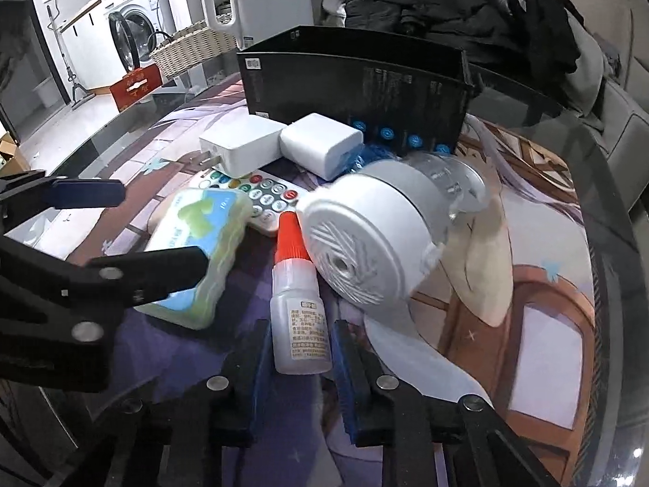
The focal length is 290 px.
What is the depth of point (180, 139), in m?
0.243
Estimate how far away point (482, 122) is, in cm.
23.3
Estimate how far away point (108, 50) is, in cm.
133.5
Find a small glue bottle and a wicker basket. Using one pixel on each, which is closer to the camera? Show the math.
Small glue bottle: at (299, 313), depth: about 11.3 cm
Wicker basket: at (191, 48), depth: about 82.0 cm
Depths: 11.3 < 82.0
Closer: small glue bottle
